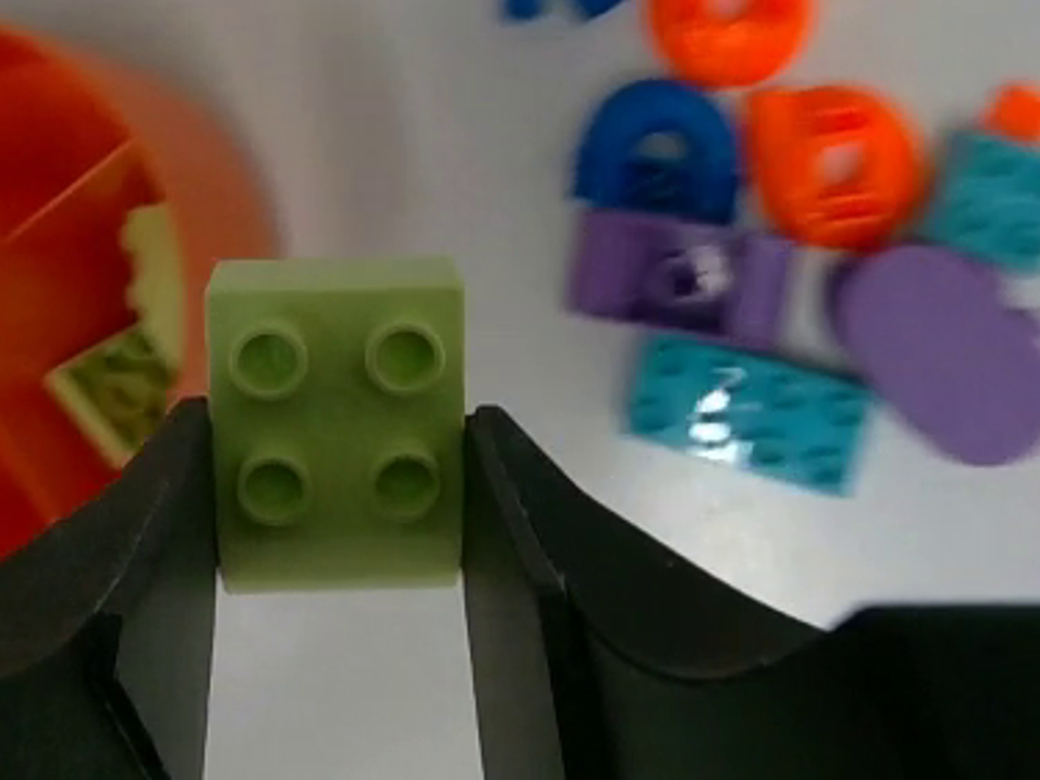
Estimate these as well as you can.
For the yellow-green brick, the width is 3 cm.
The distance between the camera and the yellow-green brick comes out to 13 cm.
